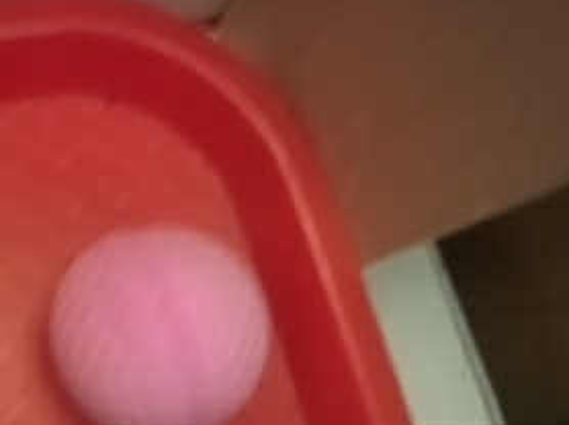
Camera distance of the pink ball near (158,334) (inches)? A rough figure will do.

About 4 in.

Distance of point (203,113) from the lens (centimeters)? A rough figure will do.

It's about 16 cm away.

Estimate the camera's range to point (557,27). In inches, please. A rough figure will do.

That's 5 in.

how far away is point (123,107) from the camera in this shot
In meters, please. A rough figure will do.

Estimated at 0.16 m.

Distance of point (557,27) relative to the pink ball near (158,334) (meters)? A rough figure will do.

Roughly 0.08 m in a straight line.

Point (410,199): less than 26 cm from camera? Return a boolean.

true

